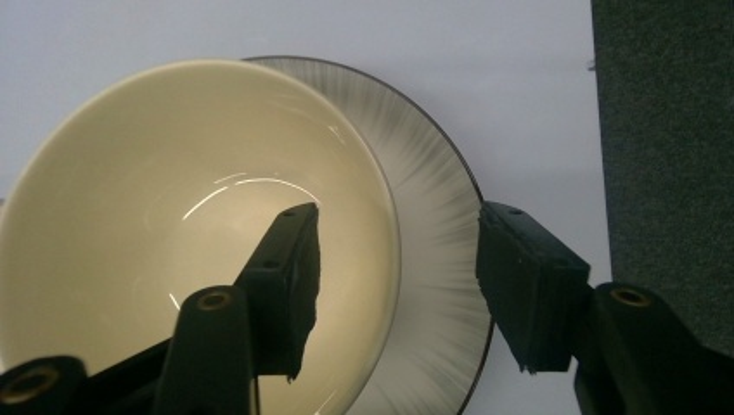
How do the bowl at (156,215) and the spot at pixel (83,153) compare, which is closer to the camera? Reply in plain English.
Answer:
Between the bowl at (156,215) and the spot at pixel (83,153), the one that comes first in depth is the spot at pixel (83,153).
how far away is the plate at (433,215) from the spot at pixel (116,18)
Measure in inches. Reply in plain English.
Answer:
The spot at pixel (116,18) and the plate at (433,215) are 8.3 in apart.
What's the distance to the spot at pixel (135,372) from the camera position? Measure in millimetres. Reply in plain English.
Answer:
The spot at pixel (135,372) is at a depth of 62 mm.
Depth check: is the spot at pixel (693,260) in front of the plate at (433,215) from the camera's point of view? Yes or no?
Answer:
no
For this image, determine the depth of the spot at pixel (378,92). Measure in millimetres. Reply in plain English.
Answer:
The spot at pixel (378,92) lies at roughly 158 mm from the camera.
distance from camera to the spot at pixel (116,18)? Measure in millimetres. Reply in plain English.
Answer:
The spot at pixel (116,18) lies at roughly 212 mm from the camera.
